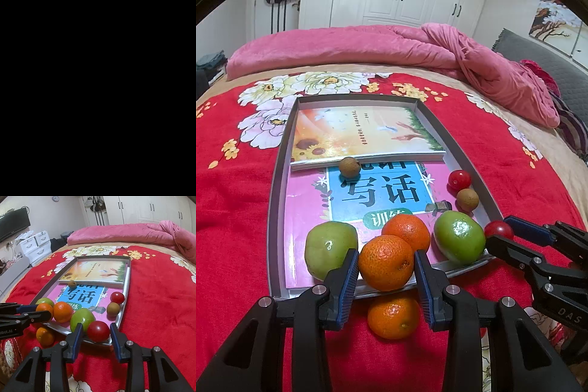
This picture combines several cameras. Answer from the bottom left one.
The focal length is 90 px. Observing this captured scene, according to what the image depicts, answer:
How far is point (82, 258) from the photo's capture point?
0.374 meters

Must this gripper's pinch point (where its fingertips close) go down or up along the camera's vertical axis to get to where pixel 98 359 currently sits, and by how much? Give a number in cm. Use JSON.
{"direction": "down", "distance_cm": 5.7}

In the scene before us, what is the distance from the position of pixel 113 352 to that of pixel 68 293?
189mm

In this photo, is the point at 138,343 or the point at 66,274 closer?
the point at 138,343

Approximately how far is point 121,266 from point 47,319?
26.9 centimetres

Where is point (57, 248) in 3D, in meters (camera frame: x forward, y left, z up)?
(1.437, 0.727, 0.850)

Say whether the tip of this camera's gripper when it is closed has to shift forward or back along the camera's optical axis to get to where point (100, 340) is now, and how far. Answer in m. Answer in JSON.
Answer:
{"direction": "back", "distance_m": 0.026}

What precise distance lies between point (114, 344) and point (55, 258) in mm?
577

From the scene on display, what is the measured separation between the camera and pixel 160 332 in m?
0.129

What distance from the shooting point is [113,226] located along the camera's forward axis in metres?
0.695

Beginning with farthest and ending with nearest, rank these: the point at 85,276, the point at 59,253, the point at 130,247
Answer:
the point at 59,253
the point at 130,247
the point at 85,276

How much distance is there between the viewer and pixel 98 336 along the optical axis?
0.099m

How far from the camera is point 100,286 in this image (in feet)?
0.800

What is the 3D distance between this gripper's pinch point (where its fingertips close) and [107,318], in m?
0.049

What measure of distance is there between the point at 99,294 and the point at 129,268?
12.3cm

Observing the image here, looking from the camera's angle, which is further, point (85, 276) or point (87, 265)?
point (87, 265)

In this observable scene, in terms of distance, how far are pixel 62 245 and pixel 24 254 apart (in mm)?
757

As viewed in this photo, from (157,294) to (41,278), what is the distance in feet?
1.365

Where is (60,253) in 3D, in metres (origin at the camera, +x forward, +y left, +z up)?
(0.555, 0.254, 0.285)

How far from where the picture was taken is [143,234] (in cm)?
49.9

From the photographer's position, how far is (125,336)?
8.4 cm

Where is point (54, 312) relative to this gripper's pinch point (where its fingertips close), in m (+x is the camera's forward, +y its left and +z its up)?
(0.036, 0.084, 0.013)

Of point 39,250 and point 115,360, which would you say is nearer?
point 115,360

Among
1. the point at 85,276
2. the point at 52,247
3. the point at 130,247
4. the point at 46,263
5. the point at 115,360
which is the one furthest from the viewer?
the point at 52,247

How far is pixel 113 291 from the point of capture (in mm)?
224

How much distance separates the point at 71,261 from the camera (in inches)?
13.80

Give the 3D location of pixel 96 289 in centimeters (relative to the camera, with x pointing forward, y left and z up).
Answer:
(23.7, 0.4, 1.1)
